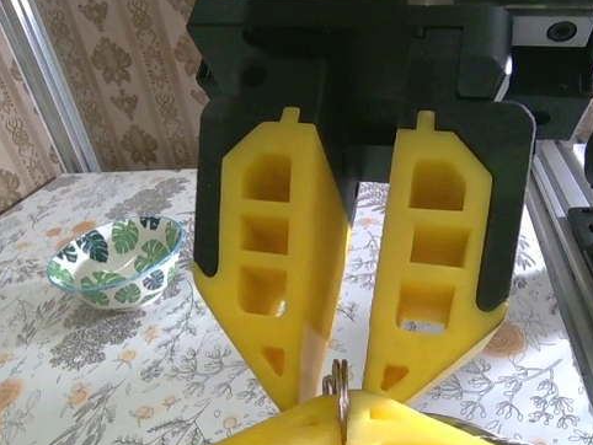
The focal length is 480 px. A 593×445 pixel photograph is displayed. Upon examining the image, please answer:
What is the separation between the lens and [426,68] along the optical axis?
0.320 ft

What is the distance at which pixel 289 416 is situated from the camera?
0.264 ft

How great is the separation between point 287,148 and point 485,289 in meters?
0.050

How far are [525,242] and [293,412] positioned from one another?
1.441 ft

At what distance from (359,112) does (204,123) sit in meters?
0.042

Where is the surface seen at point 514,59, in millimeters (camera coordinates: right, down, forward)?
(56, -42, 119)

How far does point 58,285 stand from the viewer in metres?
0.424

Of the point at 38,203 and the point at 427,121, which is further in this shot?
the point at 38,203

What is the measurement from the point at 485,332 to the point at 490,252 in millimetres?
16

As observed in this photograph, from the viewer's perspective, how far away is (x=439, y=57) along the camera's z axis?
0.319ft

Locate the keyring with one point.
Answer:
(336, 378)

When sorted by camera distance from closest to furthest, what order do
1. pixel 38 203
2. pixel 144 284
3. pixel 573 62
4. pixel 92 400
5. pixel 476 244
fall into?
1. pixel 476 244
2. pixel 573 62
3. pixel 92 400
4. pixel 144 284
5. pixel 38 203

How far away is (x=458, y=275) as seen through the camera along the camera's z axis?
0.300 ft

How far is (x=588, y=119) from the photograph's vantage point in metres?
0.613

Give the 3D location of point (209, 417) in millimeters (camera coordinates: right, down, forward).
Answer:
(-61, 138, 338)

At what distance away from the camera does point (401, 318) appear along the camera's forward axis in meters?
0.103

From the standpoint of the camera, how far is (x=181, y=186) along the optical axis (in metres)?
0.706

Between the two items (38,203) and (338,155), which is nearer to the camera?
(338,155)
